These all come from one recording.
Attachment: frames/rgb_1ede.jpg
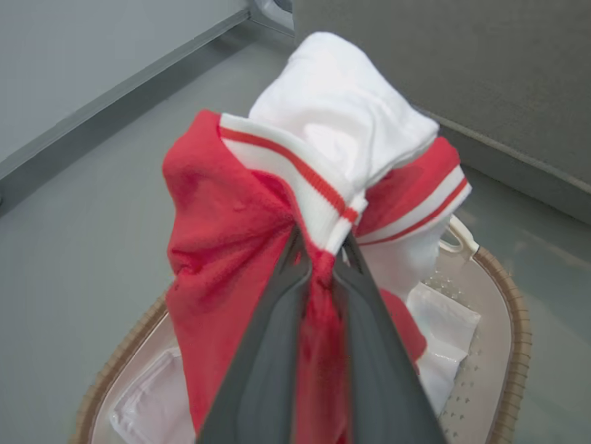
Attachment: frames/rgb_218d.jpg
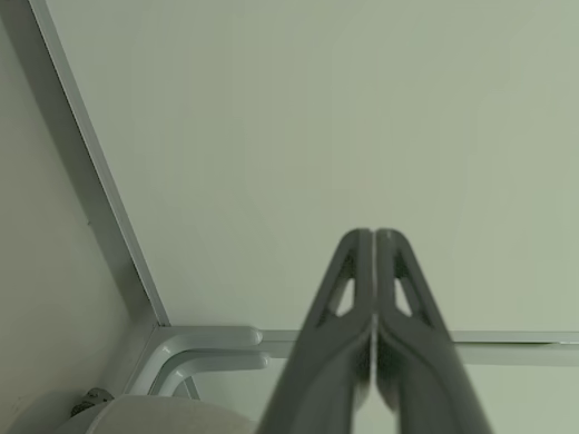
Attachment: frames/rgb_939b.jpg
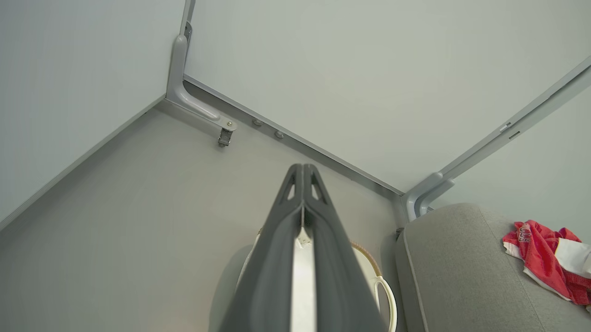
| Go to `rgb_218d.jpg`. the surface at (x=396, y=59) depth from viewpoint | 62 cm |
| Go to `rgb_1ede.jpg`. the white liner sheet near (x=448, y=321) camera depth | 27 cm |
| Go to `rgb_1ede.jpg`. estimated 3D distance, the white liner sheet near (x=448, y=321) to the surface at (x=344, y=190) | 24 cm |
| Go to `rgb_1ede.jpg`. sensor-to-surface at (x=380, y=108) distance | 9 cm |
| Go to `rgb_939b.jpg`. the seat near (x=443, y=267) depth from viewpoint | 52 cm |
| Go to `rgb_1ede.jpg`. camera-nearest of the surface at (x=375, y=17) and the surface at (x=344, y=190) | the surface at (x=344, y=190) |
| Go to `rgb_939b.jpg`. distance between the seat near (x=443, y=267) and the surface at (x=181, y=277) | 58 cm |
